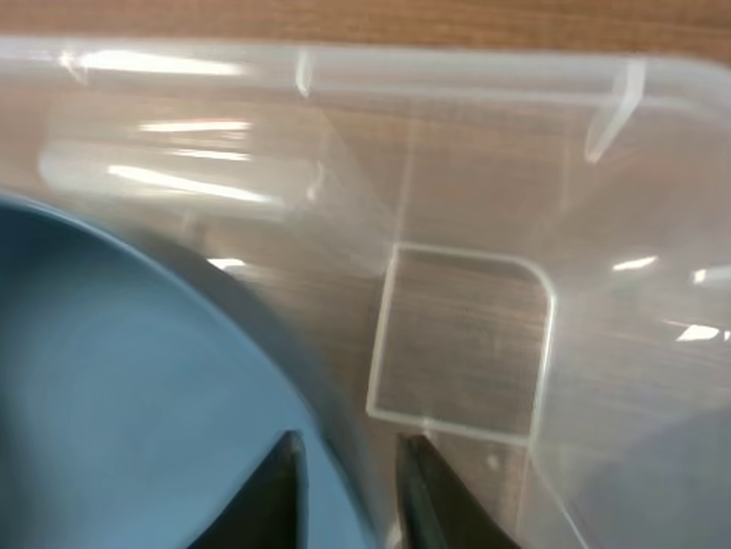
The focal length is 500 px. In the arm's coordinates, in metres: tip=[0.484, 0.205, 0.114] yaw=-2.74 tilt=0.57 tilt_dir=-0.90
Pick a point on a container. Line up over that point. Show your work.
Container: pixel (536, 227)
Where the gripper would land: (412, 385)
Error right in the image ~ 0.054 m
Error up in the image ~ 0.068 m
Image right, in the arm's axes = (cos(yaw), sin(yaw)) = (cos(-2.74), sin(-2.74)) = (-0.920, -0.391)
Image up, in the arm's axes = (-sin(yaw), cos(yaw)) = (0.391, -0.920)
Move = error right * image right + error up * image up = 0.054 * (-0.920, -0.391) + 0.068 * (0.391, -0.920) = (-0.023, -0.084) m
New position = tip + move = (0.484, 0.205) + (-0.023, -0.084) = (0.461, 0.121) m
Distance to move = sqrt((-0.023)**2 + (-0.084)**2) = 0.087 m
Lined up before the move (within 0.02 m)? 0.087 >= 0.02, so no
